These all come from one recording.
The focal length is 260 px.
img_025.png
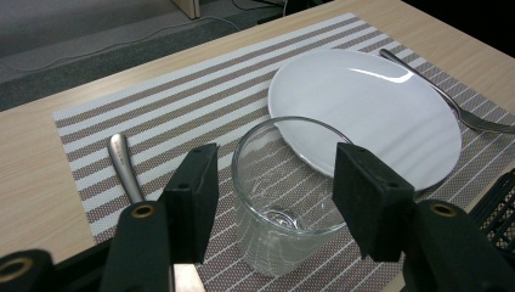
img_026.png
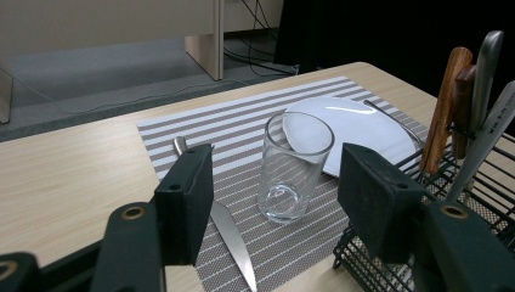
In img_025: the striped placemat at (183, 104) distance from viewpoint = 28.7cm
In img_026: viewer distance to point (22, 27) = 112.7cm
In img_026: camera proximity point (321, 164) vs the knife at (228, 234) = point (321, 164)
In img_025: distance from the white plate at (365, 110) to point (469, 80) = 18.0cm
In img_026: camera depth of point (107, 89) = 164.8cm
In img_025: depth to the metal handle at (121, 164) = 23.3cm
